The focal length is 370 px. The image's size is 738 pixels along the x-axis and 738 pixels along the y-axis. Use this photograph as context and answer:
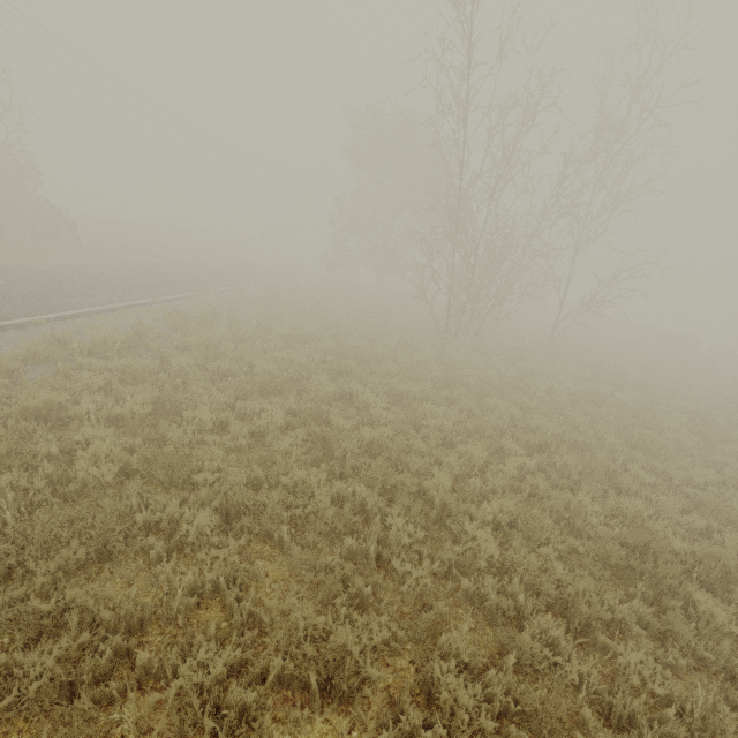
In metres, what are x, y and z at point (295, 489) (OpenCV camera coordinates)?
(-1.05, 1.73, 5.31)

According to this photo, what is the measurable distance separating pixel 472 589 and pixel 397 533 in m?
1.09

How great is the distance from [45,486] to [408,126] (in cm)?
2968

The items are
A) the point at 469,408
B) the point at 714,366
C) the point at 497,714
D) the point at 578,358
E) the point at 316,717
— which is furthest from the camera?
the point at 714,366

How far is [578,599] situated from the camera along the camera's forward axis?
14.3 feet

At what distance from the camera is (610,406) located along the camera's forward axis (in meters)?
11.8

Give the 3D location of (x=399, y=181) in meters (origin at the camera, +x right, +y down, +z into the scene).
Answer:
(2.55, -15.65, 30.81)

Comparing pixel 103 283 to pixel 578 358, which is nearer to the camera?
pixel 103 283

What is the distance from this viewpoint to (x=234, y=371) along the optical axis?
929 centimetres

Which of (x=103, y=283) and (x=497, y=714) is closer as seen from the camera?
(x=497, y=714)

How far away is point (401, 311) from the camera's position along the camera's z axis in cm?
2216

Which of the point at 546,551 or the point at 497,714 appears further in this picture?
the point at 546,551

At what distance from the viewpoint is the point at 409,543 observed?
488cm

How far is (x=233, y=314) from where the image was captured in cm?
1496

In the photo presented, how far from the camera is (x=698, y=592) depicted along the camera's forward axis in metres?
4.68

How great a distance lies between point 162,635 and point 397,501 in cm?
341

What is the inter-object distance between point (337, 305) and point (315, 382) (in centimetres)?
1237

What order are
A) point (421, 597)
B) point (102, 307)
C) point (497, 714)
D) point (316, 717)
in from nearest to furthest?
1. point (316, 717)
2. point (497, 714)
3. point (421, 597)
4. point (102, 307)

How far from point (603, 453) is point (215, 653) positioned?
8.52 metres

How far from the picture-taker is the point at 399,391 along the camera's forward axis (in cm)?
1034

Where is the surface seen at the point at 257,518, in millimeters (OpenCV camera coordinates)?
(-1477, 1982, 4898)

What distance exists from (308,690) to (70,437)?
193 inches
